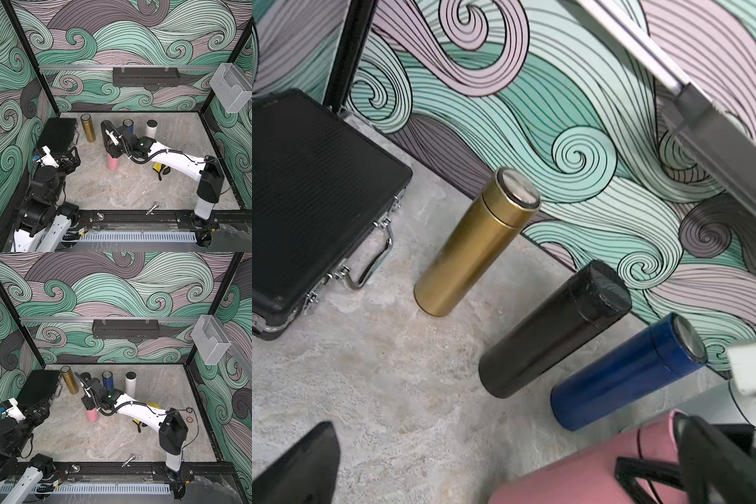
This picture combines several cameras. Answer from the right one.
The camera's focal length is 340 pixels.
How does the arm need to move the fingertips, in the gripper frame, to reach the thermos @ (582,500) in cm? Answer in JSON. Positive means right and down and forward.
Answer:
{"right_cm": 5.9, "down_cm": 21.0, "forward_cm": 9.0}
